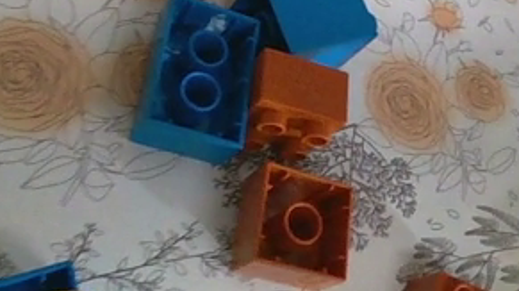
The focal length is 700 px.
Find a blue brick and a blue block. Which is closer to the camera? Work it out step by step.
Blue brick: pixel (36, 279), depth ≈ 17.6 cm
Blue block: pixel (191, 115), depth ≈ 21.7 cm
Compare the depths: 17.6 < 21.7
Closer to the camera: blue brick
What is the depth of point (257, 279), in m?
0.22
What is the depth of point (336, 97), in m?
0.23
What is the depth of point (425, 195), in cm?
26.9
